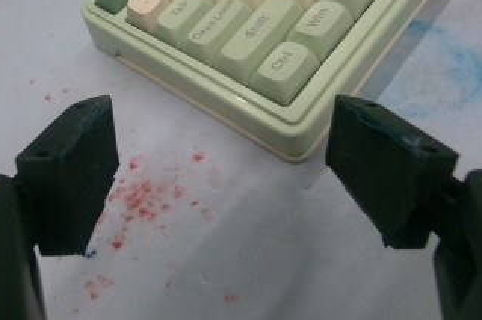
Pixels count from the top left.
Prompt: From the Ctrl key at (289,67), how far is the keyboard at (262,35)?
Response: About 1.9 cm

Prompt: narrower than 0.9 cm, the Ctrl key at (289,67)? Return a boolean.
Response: False

